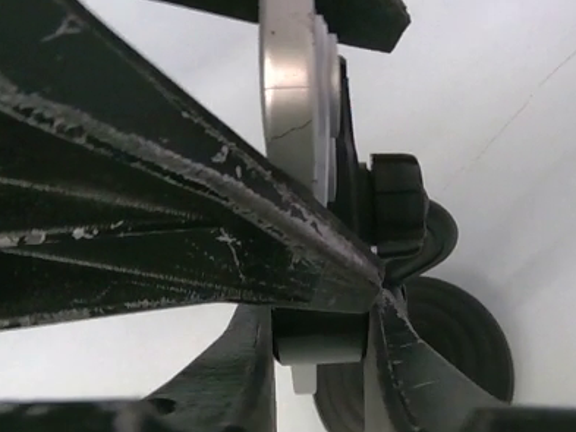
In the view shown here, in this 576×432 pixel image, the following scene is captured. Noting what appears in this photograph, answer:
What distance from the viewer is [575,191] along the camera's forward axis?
34.1 cm

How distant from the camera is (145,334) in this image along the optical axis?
1.247ft

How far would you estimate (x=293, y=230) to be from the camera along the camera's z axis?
0.301 ft

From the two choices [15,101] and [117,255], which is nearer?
[15,101]

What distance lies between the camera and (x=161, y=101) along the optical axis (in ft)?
0.253

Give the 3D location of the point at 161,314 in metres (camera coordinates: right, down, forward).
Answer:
(-0.083, 0.065, 0.384)

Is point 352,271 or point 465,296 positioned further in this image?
point 465,296

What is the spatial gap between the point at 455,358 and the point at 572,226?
11.0 centimetres

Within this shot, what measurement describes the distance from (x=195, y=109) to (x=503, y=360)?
0.271 meters

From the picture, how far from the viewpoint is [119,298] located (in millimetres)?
102

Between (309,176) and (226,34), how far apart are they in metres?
0.421

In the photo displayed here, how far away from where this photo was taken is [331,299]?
10.7 cm

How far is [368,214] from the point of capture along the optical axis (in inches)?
5.28

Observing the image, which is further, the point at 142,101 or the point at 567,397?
the point at 567,397

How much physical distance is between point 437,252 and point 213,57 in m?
0.353

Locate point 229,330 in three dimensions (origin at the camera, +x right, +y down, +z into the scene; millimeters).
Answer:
(-11, 22, 112)

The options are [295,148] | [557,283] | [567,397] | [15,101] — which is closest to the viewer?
[15,101]

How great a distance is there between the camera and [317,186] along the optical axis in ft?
0.316

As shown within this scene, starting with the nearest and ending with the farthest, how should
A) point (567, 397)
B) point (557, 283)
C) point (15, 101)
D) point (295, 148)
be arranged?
1. point (15, 101)
2. point (295, 148)
3. point (567, 397)
4. point (557, 283)

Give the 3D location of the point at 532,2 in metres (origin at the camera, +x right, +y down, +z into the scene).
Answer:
(0.181, -0.158, 0.414)

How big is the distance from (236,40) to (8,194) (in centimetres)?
41.6

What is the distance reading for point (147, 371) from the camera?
368mm

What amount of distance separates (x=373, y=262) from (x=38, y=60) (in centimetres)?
6.3
